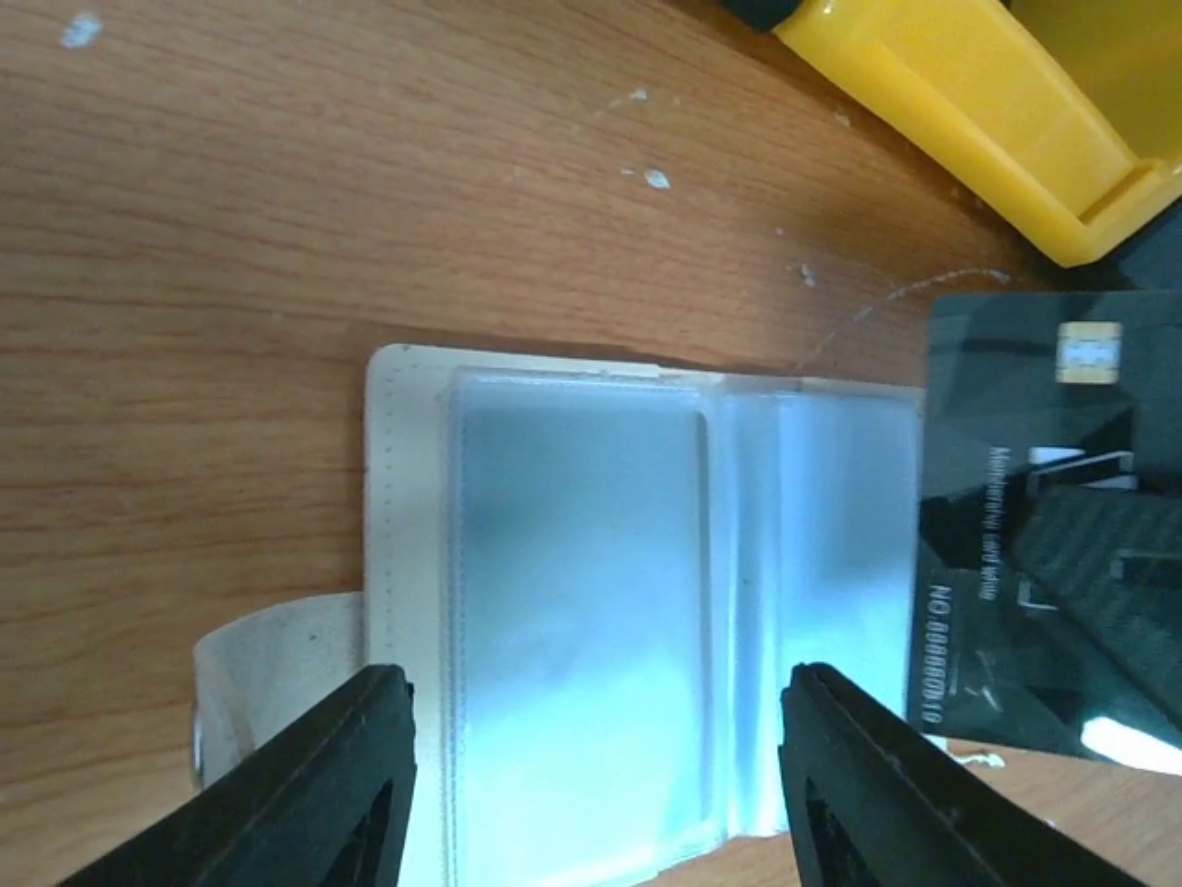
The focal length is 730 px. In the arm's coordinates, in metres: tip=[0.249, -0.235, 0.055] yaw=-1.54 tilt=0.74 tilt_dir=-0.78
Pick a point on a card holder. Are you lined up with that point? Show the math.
Card holder: pixel (614, 549)
Going straight down, the gripper lands at: (477, 654)
Offset right in the image ≈ 0.029 m
Offset up in the image ≈ 0.017 m
Image right, in the arm's axes = (cos(yaw), sin(yaw)) = (cos(-1.54), sin(-1.54)) = (0.031, -1.000)
Image up, in the arm's axes = (-sin(yaw), cos(yaw)) = (1.000, 0.031)
Move = offset right × image right + offset up × image up = 0.029 × (0.031, -1.000) + 0.017 × (1.000, 0.031) = (0.018, -0.028) m
Goal = tip + move = (0.249, -0.235) + (0.018, -0.028) = (0.267, -0.263) m
Distance to move = √(0.018² + (-0.028)²) = 0.033 m
Lined up (within 0.02 m)? 0.033 ≥ 0.02, so no
